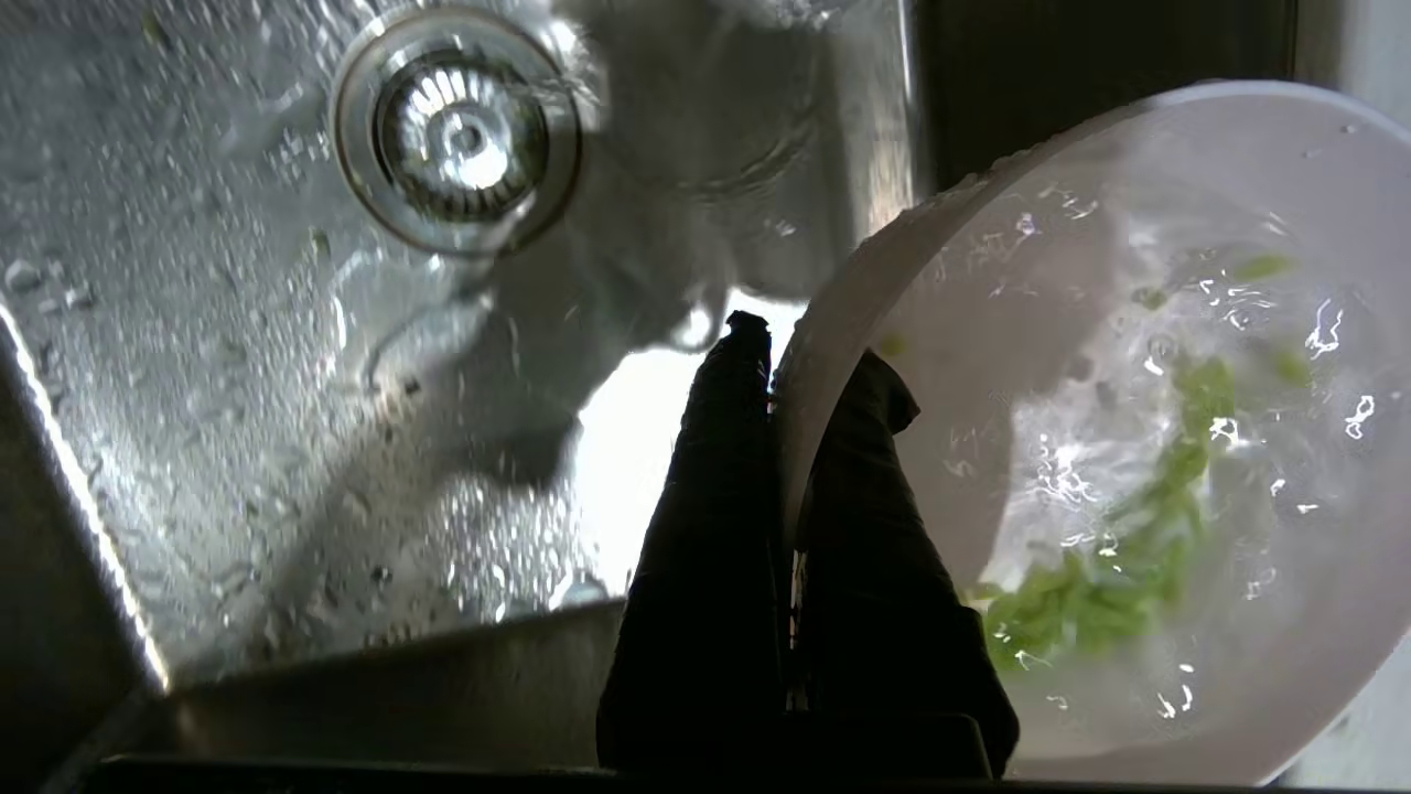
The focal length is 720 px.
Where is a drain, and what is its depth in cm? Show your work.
Pixel: (453, 122)
Endpoints: (339, 160), (572, 104)
Size in the image = sqrt((572 - 339)^2 + (160 - 104)^2) = 240 px
Real size ≈ 11.7 cm
Depth = focal length * real size / size in the image = 720 * 11.7 / 240 = 35.1 cm
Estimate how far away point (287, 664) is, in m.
0.42
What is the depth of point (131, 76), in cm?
32.6
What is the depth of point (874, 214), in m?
0.38
